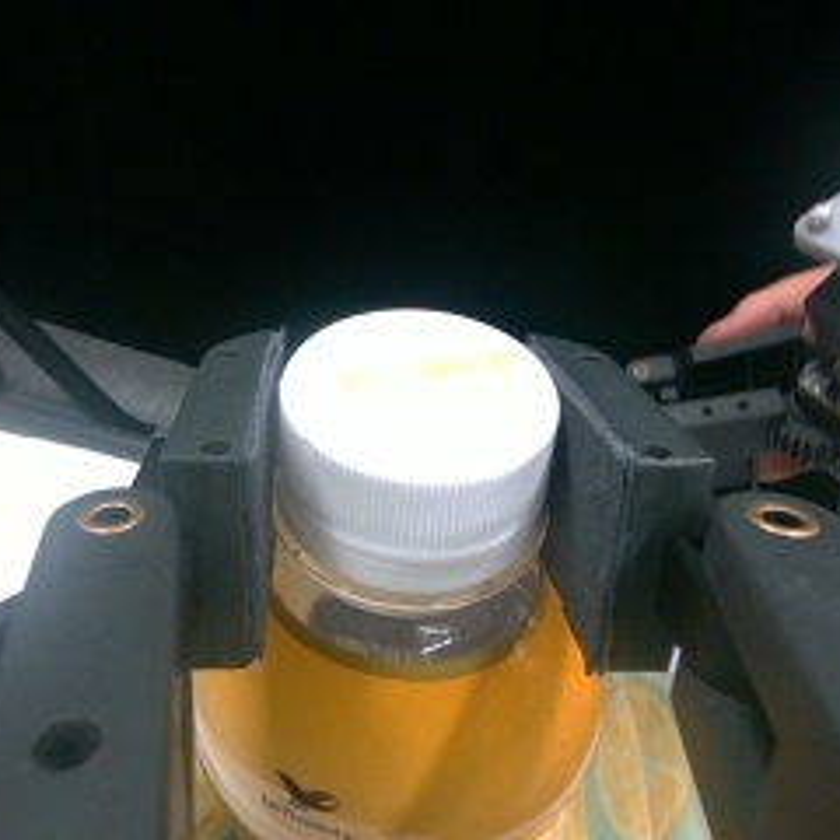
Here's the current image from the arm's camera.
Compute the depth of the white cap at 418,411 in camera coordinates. 3.6 inches
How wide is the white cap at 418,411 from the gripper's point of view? 1.2 inches
